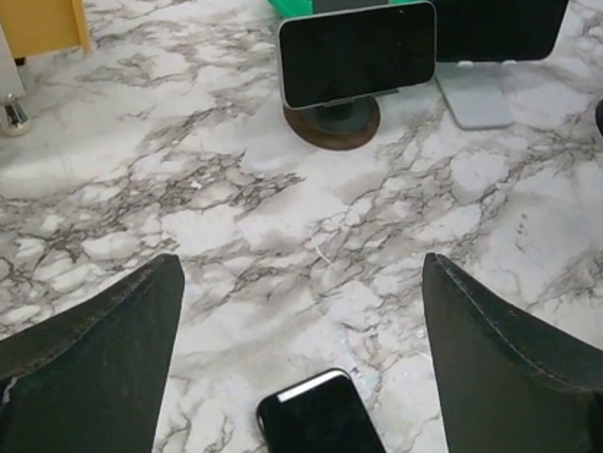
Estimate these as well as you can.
For the fingertips to be even with the phone stand near (x=331, y=127), the arm must advance 30 cm.
The sideways correction needed to align the end effector with the phone stand near (x=331, y=127) is 1 cm to the right.
